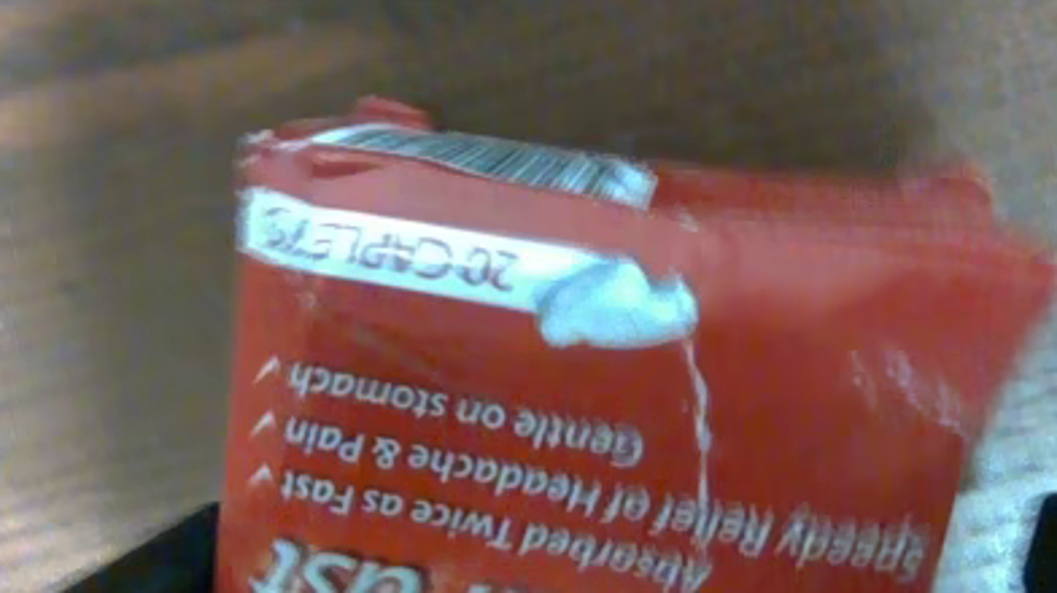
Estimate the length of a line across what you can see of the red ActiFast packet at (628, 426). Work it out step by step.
Physical span ≈ 6.1 cm
Edge pixels: (231, 403), (977, 447)
Span in the image = √((977 − 231)² + (447 − 403)²) = 747 px
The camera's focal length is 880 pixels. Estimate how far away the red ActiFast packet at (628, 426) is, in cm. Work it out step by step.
Distance from the camera = focal length × physical span ÷ span in the image = 880 × 6.1 ÷ 747 = 7.2 cm
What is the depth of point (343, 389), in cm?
6.9
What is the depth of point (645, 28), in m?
0.104
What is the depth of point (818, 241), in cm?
6.9
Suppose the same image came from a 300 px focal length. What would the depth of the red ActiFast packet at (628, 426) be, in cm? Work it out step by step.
Distance from the camera = focal length × physical span ÷ span in the image = 300 × 6.1 ÷ 747 = 2.4 cm
